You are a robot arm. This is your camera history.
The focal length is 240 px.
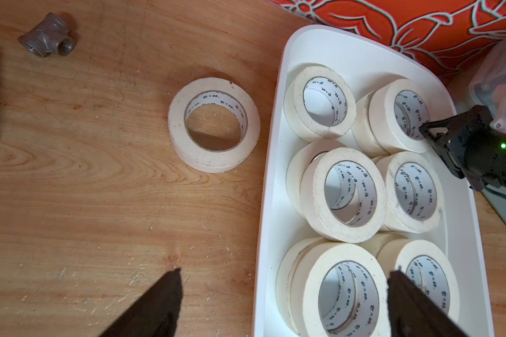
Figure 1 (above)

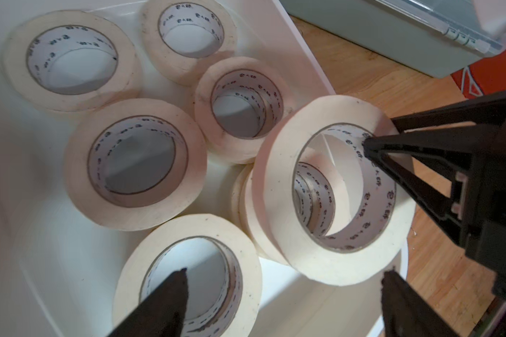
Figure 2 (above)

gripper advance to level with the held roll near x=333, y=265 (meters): 0.046
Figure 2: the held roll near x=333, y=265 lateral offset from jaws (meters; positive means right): +0.034
